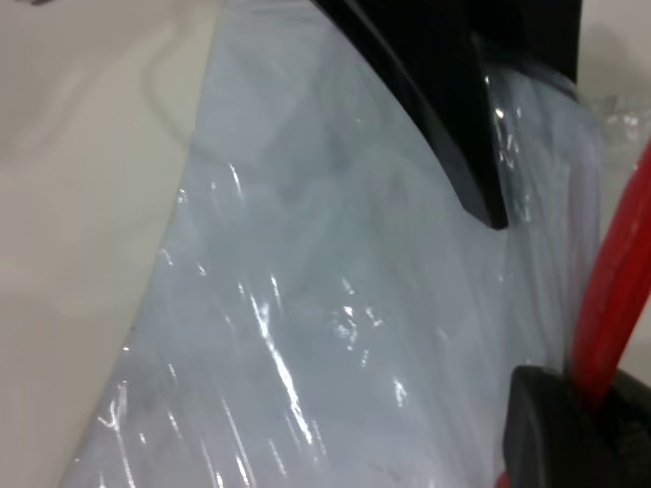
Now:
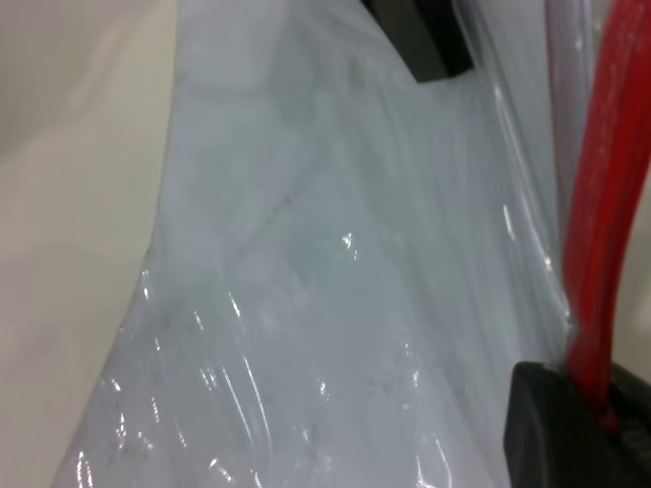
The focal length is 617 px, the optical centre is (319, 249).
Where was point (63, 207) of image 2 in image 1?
[24, 265]
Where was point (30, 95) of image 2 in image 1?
out of view
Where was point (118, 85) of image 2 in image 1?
[93, 146]
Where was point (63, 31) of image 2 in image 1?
[32, 81]
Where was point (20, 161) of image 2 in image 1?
out of view
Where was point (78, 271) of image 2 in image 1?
[38, 333]
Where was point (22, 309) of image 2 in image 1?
out of view
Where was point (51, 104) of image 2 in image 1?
[15, 155]
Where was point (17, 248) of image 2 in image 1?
out of view
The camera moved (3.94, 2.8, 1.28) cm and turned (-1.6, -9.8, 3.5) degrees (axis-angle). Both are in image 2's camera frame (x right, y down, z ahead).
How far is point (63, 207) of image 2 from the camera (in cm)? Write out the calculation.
Same point in image 1: (24, 265)
Lens distortion: small
With the camera's turn undone = (24, 265) rotated by (1.6, 9.8, -3.5) degrees = (146, 261)
Disparity in x = 146 - 63 = 83 px
Pixels from centre = 146 - 319 = -173 px
Depth = (focal length * move right - pixels from centre * move ahead) / disparity = (617 * 3.94 - (-173) * 1.28) / 83 = (2430.98 - (-221.44)) / 83 = 2652.42 / 83 = 32.0 cm
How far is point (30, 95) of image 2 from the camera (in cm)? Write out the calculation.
Same point in image 1: out of view, so can't triangulate
Depth ≈ 34.6 cm
